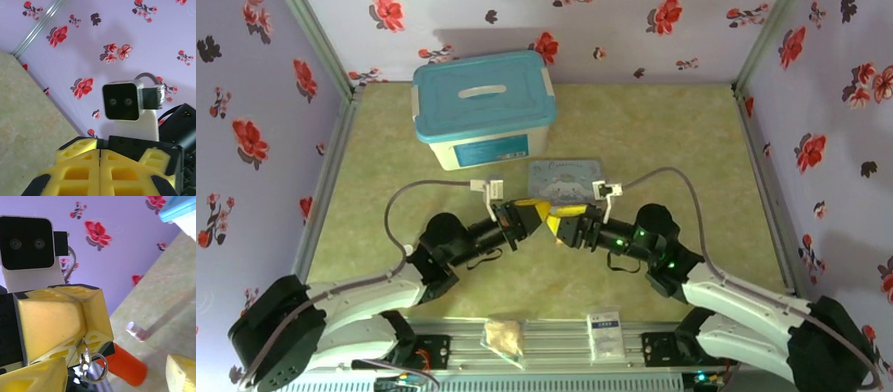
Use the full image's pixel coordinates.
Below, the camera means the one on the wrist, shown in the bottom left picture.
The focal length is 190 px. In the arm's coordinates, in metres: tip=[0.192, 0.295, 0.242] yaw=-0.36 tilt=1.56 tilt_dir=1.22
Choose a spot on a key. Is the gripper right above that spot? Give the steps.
Key: at (82, 357)
Going straight down, the gripper lands at: (116, 364)
Error right in the image ~ -0.018 m
Error up in the image ~ 0.011 m
Image right, in the arm's axes = (cos(yaw), sin(yaw)) = (cos(-0.36), sin(-0.36)) = (0.936, -0.352)
Image up, in the arm's axes = (-sin(yaw), cos(yaw)) = (0.352, 0.936)
Move = error right * image right + error up * image up = -0.018 * (0.936, -0.352) + 0.011 * (0.352, 0.936) = (-0.013, 0.017) m
Target = tip + move = (0.192, 0.295) + (-0.013, 0.017) = (0.179, 0.312) m
Length of the move = sqrt((-0.013)**2 + 0.017**2) = 0.021 m
Lined up (within 0.02 m)? 0.021 >= 0.02, so no
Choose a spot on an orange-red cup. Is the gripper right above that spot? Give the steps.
Orange-red cup: at (126, 366)
Going straight down, the gripper lands at: (116, 364)
Error right in the image ~ -0.136 m, ignoring height (the point only appears right of the landing spot because of the viewpoint)
Error up in the image ~ 0.197 m
Image right, in the arm's axes = (cos(yaw), sin(yaw)) = (cos(-0.36), sin(-0.36)) = (0.936, -0.352)
Image up, in the arm's axes = (-sin(yaw), cos(yaw)) = (0.352, 0.936)
Move = error right * image right + error up * image up = -0.136 * (0.936, -0.352) + 0.197 * (0.352, 0.936) = (-0.058, 0.232) m
Target = tip + move = (0.192, 0.295) + (-0.058, 0.232) = (0.134, 0.527) m
Length of the move = sqrt((-0.058)**2 + 0.232**2) = 0.239 m
Lined up (within 0.02 m)? 0.239 >= 0.02, so no
